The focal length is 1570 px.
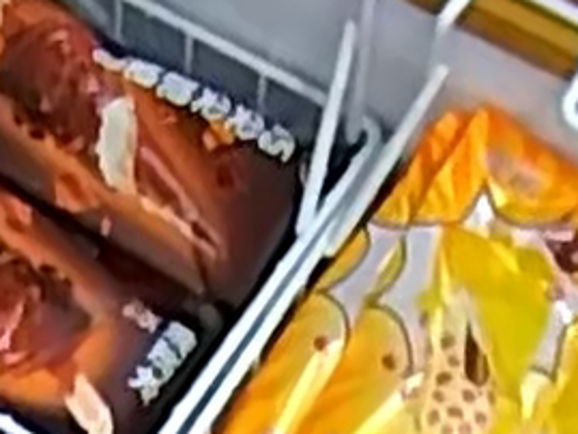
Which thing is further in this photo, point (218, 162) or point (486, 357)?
point (218, 162)

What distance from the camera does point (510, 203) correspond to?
591 millimetres

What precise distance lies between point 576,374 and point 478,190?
0.077 m

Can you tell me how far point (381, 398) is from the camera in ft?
1.829

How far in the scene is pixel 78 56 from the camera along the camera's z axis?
2.066 feet

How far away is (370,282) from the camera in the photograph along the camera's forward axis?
58.4cm

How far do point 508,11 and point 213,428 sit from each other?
17.9cm

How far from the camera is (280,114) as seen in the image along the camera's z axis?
637mm

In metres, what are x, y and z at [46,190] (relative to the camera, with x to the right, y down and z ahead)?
(-0.098, -0.011, 0.629)

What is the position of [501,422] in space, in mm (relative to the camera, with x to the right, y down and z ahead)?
(74, 73, 567)

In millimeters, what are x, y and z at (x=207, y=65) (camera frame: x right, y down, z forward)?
(-34, -62, 649)

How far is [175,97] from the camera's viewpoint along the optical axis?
0.631 metres

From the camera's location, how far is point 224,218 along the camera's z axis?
2.055 ft

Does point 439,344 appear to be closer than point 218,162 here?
Yes

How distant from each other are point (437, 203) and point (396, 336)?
0.055 metres

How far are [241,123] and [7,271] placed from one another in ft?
0.360

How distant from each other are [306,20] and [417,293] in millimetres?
129

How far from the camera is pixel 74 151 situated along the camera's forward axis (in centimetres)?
63.2

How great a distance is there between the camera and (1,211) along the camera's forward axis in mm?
616

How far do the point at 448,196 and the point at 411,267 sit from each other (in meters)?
0.033
